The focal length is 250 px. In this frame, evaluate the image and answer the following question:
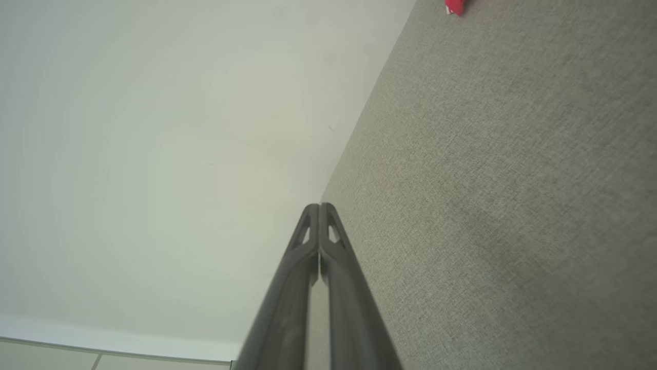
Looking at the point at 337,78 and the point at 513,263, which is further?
the point at 337,78

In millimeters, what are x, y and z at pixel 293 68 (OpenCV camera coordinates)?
(-76, -283, 530)

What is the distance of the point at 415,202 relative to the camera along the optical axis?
0.732 ft

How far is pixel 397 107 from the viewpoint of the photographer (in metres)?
0.329

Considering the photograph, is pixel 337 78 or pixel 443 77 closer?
pixel 443 77

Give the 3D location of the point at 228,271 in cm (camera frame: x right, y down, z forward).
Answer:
(-31.6, 21.3, 79.1)

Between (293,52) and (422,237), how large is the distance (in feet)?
1.582

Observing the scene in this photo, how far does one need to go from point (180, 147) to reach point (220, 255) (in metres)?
0.334

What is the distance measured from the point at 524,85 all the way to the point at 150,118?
0.643 m

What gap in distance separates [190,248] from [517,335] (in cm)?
78.1

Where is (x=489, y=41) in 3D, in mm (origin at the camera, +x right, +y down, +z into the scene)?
(126, -127, 194)

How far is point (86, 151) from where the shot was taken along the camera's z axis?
552 mm

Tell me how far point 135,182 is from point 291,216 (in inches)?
15.42

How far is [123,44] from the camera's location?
0.456 m

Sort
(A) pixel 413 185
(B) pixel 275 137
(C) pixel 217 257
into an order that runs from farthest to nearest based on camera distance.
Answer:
(C) pixel 217 257 > (B) pixel 275 137 > (A) pixel 413 185

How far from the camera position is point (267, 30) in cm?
48.6

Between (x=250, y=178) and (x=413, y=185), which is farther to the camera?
(x=250, y=178)

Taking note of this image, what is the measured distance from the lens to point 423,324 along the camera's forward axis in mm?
178

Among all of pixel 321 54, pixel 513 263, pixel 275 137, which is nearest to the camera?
pixel 513 263

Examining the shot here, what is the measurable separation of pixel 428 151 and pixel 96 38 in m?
0.615

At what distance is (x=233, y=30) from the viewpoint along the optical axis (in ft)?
1.562

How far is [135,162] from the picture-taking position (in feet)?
1.903

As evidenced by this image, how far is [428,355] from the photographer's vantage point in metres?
0.168
